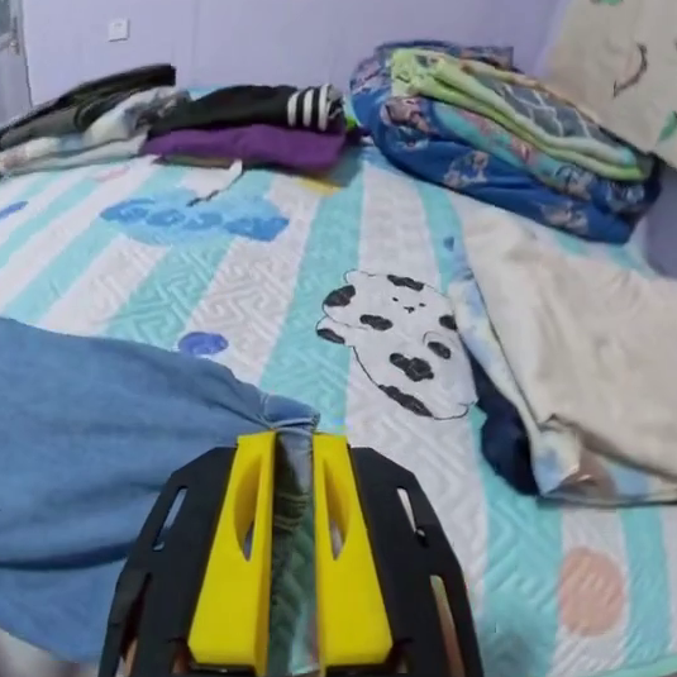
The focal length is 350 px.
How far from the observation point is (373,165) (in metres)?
0.630

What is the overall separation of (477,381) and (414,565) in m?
0.220

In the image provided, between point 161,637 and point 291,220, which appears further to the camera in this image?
point 291,220

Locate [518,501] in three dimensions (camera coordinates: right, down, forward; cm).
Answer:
(11.1, 9.0, 18.4)

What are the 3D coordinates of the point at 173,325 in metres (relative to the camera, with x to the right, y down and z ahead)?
(-0.124, -0.014, 0.257)

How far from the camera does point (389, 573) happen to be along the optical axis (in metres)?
0.064

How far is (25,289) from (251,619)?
1.222ft

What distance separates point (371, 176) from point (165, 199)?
325 millimetres

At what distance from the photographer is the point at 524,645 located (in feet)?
0.420

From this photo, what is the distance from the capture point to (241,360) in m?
0.245

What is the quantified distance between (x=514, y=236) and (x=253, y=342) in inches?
9.71

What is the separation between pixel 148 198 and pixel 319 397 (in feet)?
1.267

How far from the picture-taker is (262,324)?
27.7cm

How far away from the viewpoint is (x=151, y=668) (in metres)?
0.036

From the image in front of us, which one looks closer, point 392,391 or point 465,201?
point 392,391

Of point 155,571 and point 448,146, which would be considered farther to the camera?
point 448,146

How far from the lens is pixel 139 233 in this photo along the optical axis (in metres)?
0.353

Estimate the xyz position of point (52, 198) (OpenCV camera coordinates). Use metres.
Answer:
(-0.416, -0.249, 0.426)

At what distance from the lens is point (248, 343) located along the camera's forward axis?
0.849ft

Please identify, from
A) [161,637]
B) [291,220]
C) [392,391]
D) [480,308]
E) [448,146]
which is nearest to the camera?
[161,637]

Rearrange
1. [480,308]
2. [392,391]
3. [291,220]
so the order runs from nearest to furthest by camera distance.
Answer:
[392,391], [480,308], [291,220]

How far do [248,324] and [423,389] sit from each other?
140mm

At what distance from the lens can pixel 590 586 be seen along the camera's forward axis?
0.153 meters
